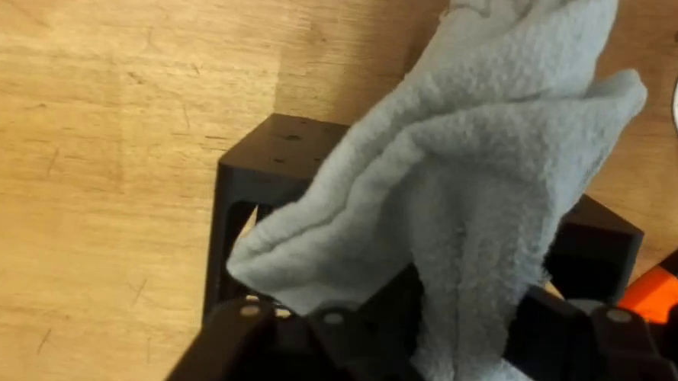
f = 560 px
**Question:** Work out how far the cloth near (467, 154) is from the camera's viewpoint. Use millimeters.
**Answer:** 137 mm.

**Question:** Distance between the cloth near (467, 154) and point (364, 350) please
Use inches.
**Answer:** 2.3 in.

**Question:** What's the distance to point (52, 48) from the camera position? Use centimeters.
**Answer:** 29.4 cm.

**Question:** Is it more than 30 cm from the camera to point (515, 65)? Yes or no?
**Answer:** No.

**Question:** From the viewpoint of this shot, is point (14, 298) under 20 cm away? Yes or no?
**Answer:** No.

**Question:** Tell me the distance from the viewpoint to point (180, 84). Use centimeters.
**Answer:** 29.6 cm.

